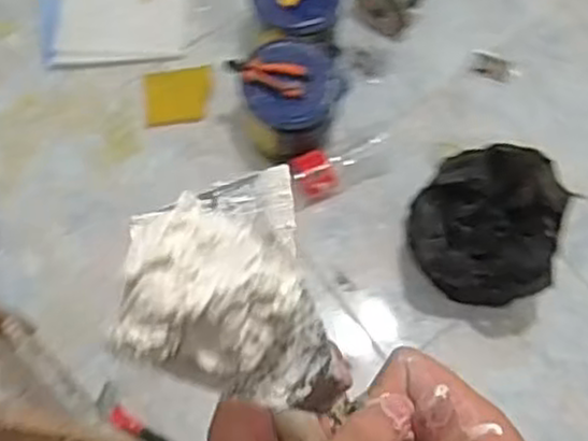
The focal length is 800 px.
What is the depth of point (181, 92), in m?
1.619
